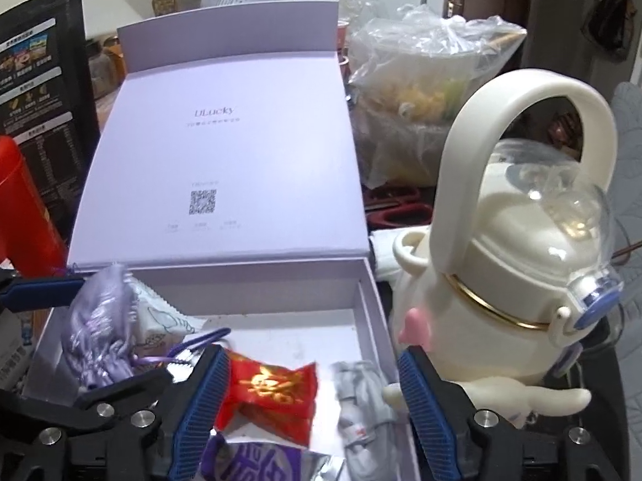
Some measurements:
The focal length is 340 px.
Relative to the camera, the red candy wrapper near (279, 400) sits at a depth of 17.7 cm.
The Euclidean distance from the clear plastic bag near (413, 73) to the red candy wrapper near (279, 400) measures 28.7 cm.
